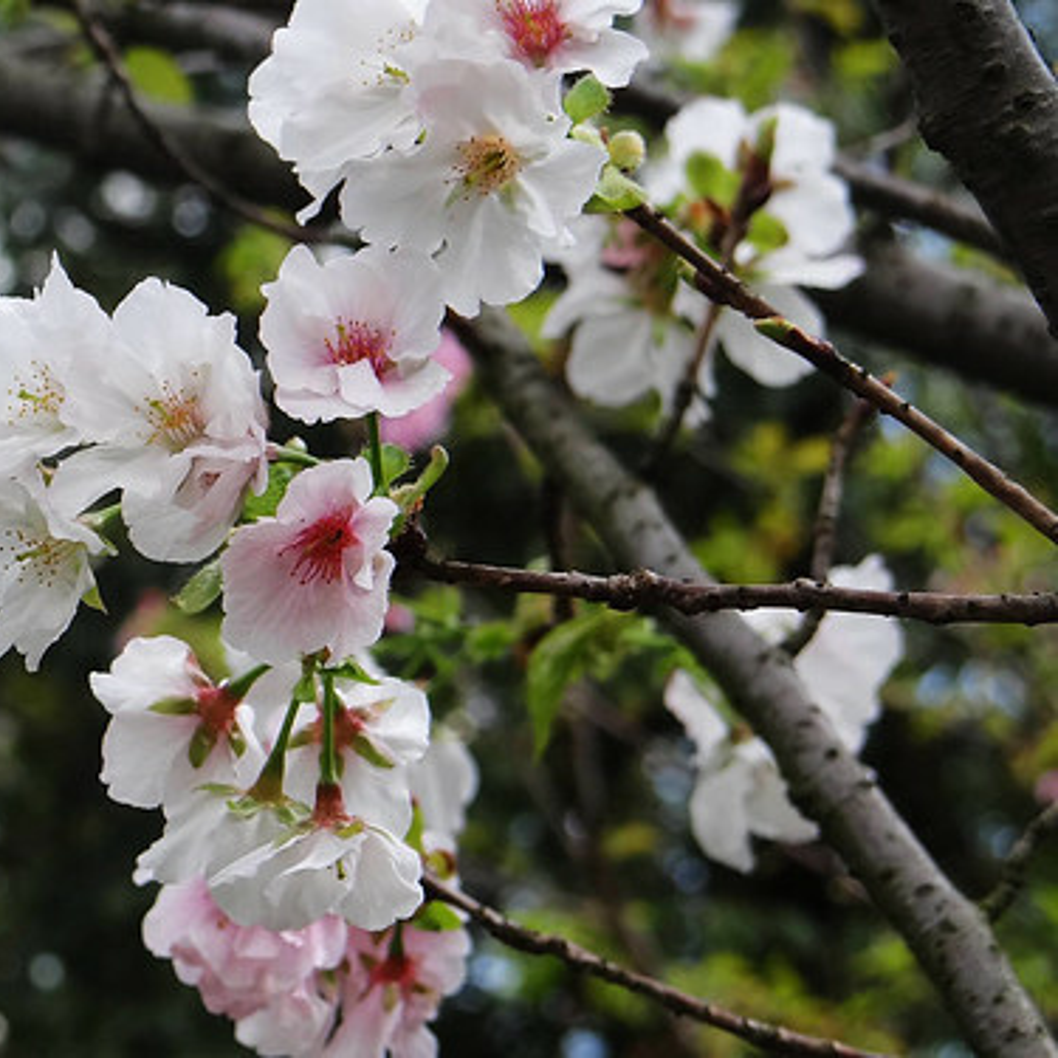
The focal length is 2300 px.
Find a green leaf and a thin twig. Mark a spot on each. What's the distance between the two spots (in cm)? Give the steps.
Green leaf: pixel (557, 672), depth ≈ 51.3 cm
Thin twig: pixel (830, 514), depth ≈ 49.1 cm
Offset in the image plane ≈ 6.7 cm
Depth offset = 51.3 - 49.1 = 2.2 cm
Total distance = √(offset in the image plane² + depth offset²) = √(6.7² + 2.2²) = 7.1 cm
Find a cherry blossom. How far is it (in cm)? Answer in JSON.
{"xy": [173, 424], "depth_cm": 38.0}
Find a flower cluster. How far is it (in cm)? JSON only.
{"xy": [80, 447], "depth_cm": 40.7}
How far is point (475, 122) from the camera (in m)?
0.378
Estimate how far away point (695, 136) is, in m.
0.562
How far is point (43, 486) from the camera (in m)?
0.386
